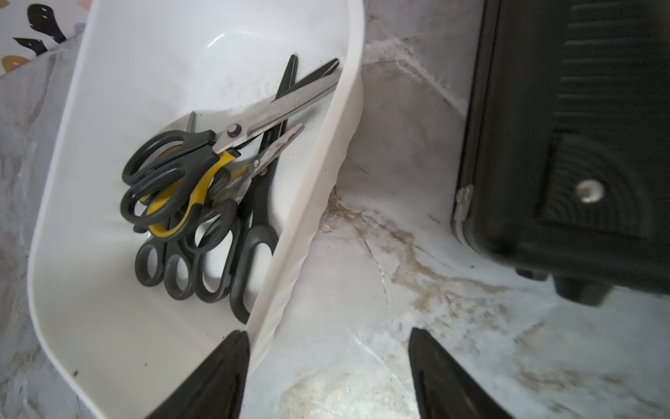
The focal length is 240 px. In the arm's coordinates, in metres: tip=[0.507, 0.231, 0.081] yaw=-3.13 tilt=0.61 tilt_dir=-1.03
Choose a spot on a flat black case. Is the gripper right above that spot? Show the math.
Flat black case: at (580, 108)
Where the gripper would land: (362, 297)
Error right in the picture: about 0.080 m
Error up in the picture: about 0.077 m
Picture right, in the arm's axes = (cos(yaw), sin(yaw)) = (cos(-3.13), sin(-3.13)) = (-1.000, -0.012)
Picture up, in the arm's axes = (-sin(yaw), cos(yaw)) = (0.012, -1.000)
Move = error right * picture right + error up * picture up = 0.080 * (-1.000, -0.012) + 0.077 * (0.012, -1.000) = (-0.079, -0.078) m
Goal = tip + move = (0.507, 0.231) + (-0.079, -0.078) = (0.428, 0.153) m
Distance to move = sqrt((-0.079)^2 + (-0.078)^2) = 0.111 m
Lined up (within 0.02 m)? 0.111 >= 0.02, so no
